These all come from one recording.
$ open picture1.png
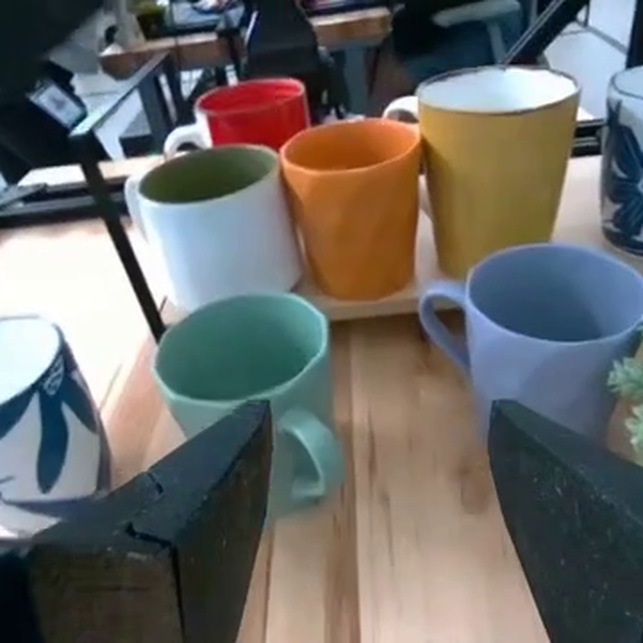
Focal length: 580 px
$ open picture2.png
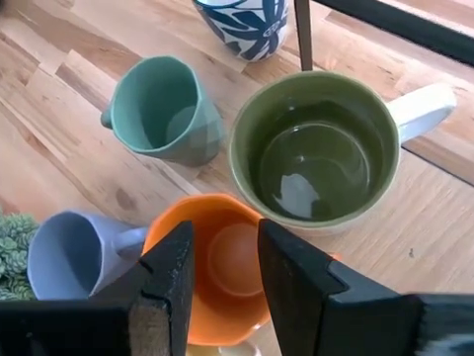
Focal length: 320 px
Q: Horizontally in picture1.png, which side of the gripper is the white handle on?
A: left
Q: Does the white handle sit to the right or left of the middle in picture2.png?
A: right
